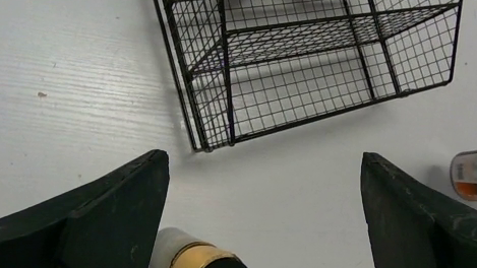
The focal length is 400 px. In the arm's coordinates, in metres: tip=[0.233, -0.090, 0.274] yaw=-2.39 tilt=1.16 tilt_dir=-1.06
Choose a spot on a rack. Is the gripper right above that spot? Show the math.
Rack: pixel (286, 54)
Going straight down, the gripper lands at: (142, 185)
Error right in the picture ≈ 0.146 m
Error up in the picture ≈ 0.152 m
Picture right, in the arm's axes = (cos(yaw), sin(yaw)) = (cos(-2.39), sin(-2.39)) = (-0.731, -0.683)
Picture up, in the arm's axes = (-sin(yaw), cos(yaw)) = (0.683, -0.731)
Move = error right · picture right + error up · picture up = 0.146 · (-0.731, -0.683) + 0.152 · (0.683, -0.731) = (-0.003, -0.211) m
New position = tip + move = (0.233, -0.090) + (-0.003, -0.211) = (0.230, -0.301) m
Distance to move = √((-0.003)² + (-0.211)²) = 0.211 m
Lined up (within 0.02 m)? 0.211 ≥ 0.02, so no
